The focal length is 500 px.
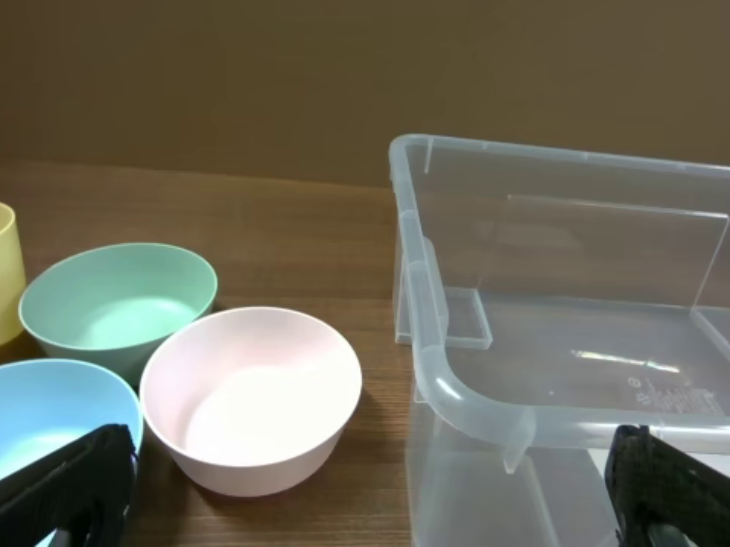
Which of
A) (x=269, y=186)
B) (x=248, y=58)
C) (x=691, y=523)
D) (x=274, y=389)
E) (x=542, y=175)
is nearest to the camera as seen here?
(x=691, y=523)

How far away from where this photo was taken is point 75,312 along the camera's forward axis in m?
0.352

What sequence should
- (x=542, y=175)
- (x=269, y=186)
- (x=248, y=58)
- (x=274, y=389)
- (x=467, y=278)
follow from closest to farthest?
1. (x=274, y=389)
2. (x=542, y=175)
3. (x=467, y=278)
4. (x=248, y=58)
5. (x=269, y=186)

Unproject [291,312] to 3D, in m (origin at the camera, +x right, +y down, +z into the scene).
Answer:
(-0.047, 0.025, 0.318)

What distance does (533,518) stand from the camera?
0.262 metres

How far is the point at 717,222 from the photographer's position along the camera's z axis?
398 mm

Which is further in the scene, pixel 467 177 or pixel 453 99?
pixel 453 99

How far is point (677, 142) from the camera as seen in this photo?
0.593 m

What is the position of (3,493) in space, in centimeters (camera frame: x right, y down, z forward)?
(-4.9, 3.0, 6.7)

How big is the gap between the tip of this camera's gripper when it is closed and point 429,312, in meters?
0.097

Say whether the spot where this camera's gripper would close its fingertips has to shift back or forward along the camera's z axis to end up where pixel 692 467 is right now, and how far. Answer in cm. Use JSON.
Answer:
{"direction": "back", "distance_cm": 2.2}

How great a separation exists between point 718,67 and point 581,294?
0.341 metres

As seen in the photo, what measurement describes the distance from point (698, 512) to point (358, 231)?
455mm

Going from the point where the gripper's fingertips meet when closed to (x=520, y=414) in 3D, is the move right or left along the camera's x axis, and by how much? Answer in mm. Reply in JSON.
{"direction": "right", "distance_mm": 47}

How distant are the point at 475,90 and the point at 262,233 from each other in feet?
0.951

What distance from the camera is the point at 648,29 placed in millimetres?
520

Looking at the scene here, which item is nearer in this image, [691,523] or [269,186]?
[691,523]

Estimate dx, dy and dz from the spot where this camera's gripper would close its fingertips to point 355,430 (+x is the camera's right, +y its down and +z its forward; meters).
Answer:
(-0.007, 0.062, 0.207)

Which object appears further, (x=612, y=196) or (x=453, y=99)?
(x=453, y=99)

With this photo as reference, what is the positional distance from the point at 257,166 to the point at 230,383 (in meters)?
0.354

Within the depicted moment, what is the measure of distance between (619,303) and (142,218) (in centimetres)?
46.4

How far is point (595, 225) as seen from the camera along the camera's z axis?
400 mm

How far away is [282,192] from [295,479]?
390 millimetres

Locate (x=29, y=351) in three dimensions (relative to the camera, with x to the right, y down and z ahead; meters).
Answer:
(-0.225, 0.053, 0.332)

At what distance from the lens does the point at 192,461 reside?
0.230 m

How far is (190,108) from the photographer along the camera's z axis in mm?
567

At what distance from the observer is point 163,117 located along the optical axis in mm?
573
